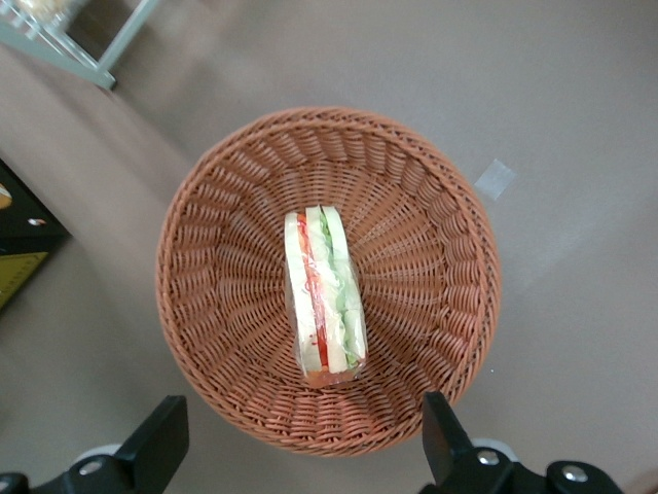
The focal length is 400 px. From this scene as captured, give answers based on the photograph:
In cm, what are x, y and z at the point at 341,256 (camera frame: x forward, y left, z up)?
(31.6, -0.8, -0.3)

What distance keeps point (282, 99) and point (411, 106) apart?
12.4 centimetres

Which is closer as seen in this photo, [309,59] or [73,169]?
[309,59]

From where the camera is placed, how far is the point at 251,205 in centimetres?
38.2

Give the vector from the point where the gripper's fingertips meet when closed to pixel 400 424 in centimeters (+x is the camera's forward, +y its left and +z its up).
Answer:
(16.8, -6.9, -9.0)

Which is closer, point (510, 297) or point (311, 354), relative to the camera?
point (311, 354)

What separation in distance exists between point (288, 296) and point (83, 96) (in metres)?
0.31

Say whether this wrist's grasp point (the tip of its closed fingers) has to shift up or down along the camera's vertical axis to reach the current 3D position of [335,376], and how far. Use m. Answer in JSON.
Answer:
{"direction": "down", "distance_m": 0.031}

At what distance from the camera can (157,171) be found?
40.7cm

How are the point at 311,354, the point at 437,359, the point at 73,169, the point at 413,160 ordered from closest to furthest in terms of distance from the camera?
the point at 311,354
the point at 413,160
the point at 437,359
the point at 73,169

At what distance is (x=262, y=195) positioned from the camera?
380 mm

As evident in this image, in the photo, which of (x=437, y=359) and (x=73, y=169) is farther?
(x=73, y=169)

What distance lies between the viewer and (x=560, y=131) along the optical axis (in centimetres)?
35.1

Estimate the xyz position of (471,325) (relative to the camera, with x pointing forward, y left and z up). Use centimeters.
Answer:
(32.3, -11.3, -5.9)

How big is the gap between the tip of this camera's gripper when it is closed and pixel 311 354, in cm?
10.8

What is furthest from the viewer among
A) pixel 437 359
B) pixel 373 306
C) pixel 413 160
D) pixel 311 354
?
pixel 373 306

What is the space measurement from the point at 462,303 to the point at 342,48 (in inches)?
10.12

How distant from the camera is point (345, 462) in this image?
40.0 cm

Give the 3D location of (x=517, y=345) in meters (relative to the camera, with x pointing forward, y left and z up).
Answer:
(0.369, -0.172, -0.086)

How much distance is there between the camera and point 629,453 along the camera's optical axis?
362 mm

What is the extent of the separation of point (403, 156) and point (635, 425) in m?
0.32

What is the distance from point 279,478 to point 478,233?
317 mm

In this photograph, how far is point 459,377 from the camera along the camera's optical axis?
320 mm

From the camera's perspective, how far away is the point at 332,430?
1.151 ft

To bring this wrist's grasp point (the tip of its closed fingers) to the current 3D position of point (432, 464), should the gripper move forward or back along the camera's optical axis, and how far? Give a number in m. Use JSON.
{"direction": "back", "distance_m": 0.030}

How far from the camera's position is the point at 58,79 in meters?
0.42

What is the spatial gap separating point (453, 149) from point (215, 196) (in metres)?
0.22
